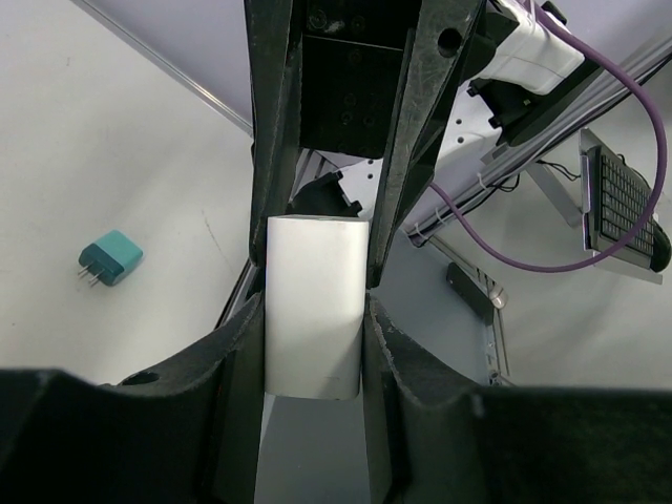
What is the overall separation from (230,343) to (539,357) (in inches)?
50.76

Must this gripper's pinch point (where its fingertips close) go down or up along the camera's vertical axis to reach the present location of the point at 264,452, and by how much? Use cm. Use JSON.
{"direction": "down", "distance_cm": 18.9}

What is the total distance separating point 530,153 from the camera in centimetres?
70.9

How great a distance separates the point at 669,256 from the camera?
793mm

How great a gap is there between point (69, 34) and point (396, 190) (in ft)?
2.165

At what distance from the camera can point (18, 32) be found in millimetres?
519

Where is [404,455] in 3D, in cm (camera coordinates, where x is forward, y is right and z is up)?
(6.1, 1.0, -3.0)

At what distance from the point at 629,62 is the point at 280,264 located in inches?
29.86

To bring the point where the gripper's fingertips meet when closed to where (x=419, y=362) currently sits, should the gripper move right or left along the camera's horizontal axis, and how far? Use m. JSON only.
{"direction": "right", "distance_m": 0.024}

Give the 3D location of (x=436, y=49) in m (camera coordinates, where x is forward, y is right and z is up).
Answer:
(0.127, 0.032, 0.064)

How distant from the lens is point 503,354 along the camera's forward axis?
2.811 ft

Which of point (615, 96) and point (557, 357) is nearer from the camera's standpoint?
point (615, 96)

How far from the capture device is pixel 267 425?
446 mm

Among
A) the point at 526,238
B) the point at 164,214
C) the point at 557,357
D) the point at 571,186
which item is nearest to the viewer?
the point at 164,214

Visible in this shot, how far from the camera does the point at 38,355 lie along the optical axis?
352 millimetres

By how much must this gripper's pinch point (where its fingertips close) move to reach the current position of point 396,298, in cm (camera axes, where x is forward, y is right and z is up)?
(57.5, 11.5, -6.0)

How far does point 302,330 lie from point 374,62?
107 mm

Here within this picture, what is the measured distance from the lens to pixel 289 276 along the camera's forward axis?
0.402ft

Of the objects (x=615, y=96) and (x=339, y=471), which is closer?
(x=339, y=471)

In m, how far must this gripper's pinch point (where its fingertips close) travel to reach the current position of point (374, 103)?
0.087

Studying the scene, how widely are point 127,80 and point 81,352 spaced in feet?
1.362

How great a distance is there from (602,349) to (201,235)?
1119mm

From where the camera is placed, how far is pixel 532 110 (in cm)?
44.7

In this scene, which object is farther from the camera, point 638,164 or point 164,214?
point 638,164

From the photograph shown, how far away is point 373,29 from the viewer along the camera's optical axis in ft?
0.497

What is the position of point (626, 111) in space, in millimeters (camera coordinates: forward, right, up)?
(725, 521, 255)

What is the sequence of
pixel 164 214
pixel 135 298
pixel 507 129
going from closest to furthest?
pixel 135 298
pixel 507 129
pixel 164 214
